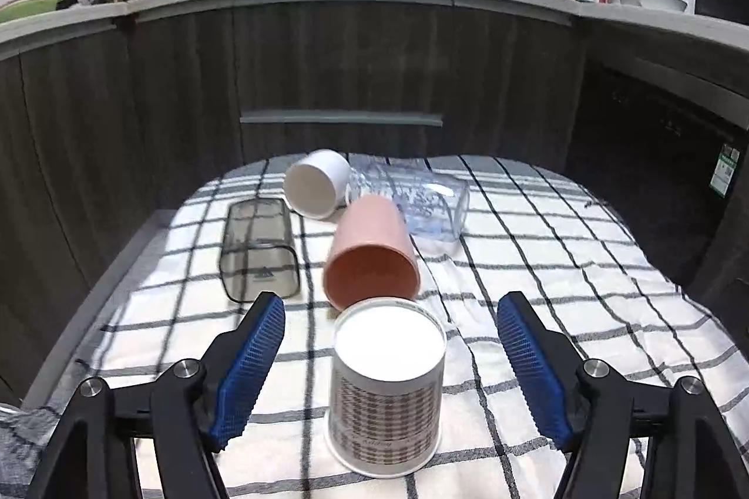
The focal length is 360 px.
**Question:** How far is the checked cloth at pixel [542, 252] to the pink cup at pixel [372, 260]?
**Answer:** roughly 20.9 centimeters

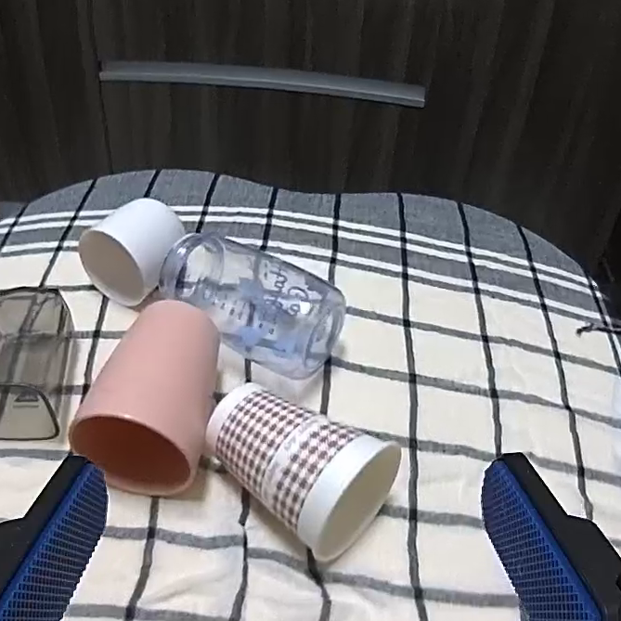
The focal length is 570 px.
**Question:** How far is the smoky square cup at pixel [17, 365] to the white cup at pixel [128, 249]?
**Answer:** roughly 11.6 centimeters

